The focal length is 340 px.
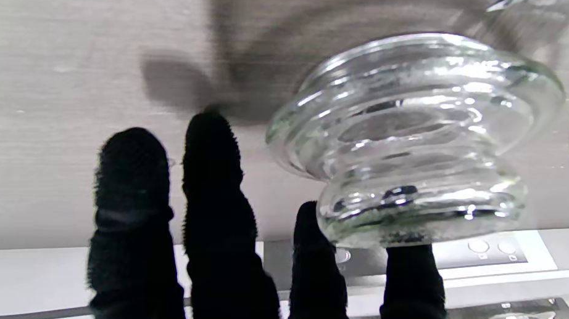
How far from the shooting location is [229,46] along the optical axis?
0.304 feet

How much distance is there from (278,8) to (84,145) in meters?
0.115

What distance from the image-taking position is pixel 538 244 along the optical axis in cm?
48.4

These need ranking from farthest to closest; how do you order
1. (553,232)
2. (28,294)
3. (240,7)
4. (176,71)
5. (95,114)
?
(553,232), (28,294), (95,114), (176,71), (240,7)

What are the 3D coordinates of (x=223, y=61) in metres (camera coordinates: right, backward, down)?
(-0.018, -0.099, -0.029)

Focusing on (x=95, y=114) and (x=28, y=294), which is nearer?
(x=95, y=114)

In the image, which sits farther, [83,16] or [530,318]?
[530,318]

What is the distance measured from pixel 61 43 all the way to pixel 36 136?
2.77 inches

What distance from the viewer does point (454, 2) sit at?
0.260 feet

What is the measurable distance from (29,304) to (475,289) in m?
0.565

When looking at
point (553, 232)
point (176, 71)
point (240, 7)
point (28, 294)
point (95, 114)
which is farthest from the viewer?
point (553, 232)

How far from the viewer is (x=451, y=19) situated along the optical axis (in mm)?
84

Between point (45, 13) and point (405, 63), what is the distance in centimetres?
8.9

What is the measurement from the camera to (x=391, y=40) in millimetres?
87

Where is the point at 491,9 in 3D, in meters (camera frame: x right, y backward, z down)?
(0.053, -0.082, -0.038)

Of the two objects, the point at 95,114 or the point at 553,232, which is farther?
the point at 553,232

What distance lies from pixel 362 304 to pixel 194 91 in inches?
15.88

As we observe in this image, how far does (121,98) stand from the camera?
11.6cm

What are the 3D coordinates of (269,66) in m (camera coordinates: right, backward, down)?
(-0.004, -0.101, -0.028)

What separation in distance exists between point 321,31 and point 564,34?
70 mm

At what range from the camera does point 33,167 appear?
174 mm

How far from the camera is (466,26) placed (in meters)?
0.085

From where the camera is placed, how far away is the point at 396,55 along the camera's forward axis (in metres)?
0.086
